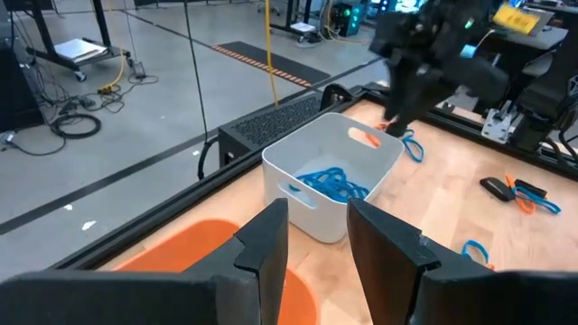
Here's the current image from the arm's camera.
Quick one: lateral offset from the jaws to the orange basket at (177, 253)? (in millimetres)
116 millimetres to the left, approximately.
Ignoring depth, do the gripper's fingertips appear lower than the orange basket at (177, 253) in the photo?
No.
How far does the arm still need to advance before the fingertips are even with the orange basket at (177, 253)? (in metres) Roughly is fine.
0.13 metres in the pointing direction.
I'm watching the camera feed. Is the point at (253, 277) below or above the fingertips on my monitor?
The point at (253, 277) appears below the fingertips in the picture.
